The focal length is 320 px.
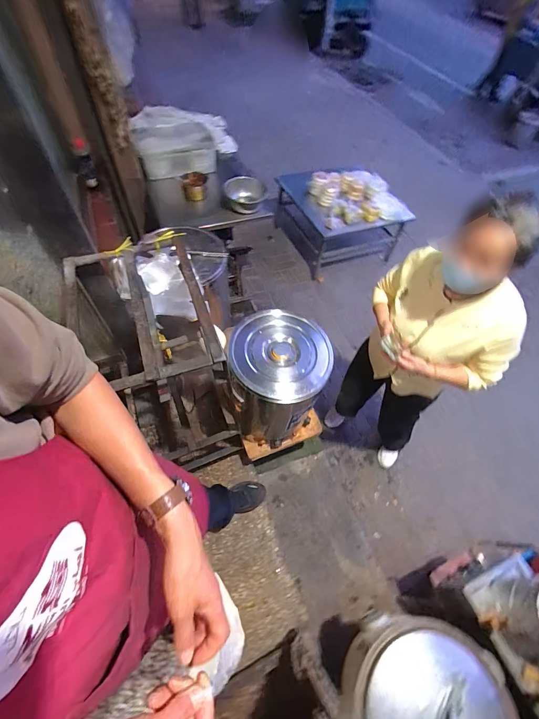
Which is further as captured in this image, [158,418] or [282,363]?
[158,418]

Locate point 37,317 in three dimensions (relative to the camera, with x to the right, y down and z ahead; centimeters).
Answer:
(-23.9, -4.3, 33.0)

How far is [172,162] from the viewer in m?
1.724

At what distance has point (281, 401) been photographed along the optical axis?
1.043 meters

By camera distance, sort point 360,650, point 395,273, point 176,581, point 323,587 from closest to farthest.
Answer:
point 176,581, point 360,650, point 395,273, point 323,587

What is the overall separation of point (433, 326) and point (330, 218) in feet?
5.789

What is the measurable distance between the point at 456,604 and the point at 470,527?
413 mm

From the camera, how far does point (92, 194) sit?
1.539 metres

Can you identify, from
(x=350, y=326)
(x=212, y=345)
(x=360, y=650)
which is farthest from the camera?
(x=350, y=326)

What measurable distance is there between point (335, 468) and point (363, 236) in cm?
183.5

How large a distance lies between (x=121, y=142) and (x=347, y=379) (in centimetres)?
171.7

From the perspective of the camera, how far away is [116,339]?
1164 millimetres

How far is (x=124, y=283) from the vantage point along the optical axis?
3.321ft

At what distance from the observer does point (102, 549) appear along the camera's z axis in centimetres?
35.0

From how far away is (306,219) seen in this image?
103.46 inches

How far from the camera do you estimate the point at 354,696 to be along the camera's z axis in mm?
786

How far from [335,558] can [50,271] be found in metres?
1.570

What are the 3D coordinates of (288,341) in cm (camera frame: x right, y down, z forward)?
(6.6, -6.4, 113.2)

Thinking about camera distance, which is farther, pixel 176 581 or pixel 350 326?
pixel 350 326

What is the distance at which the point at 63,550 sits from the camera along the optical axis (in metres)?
0.282

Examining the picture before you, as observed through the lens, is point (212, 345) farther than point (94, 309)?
No

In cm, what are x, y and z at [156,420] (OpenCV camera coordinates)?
(-55.7, 30.0, 158.8)

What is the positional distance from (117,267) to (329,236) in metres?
1.858
